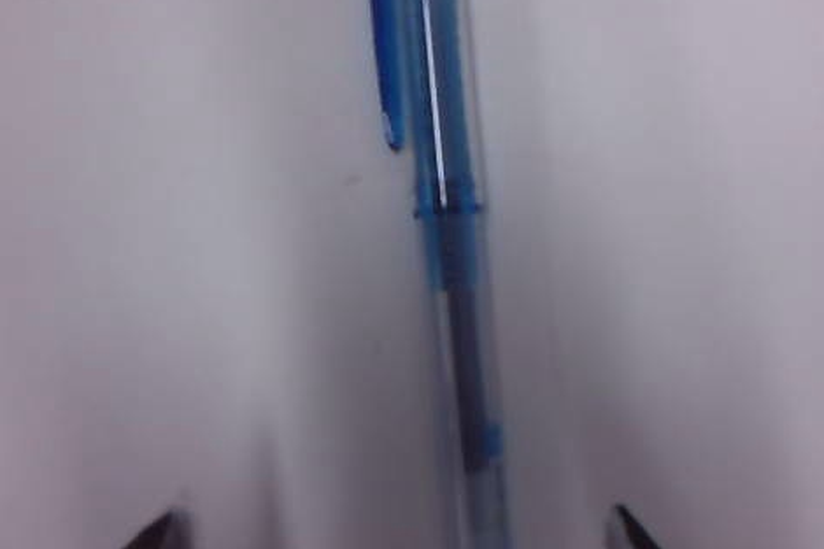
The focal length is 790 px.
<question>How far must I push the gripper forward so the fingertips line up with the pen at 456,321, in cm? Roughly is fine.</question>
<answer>5</answer>
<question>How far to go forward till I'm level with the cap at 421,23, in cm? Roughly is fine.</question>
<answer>7</answer>
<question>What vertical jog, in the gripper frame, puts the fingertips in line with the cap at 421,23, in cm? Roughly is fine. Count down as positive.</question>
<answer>-4</answer>
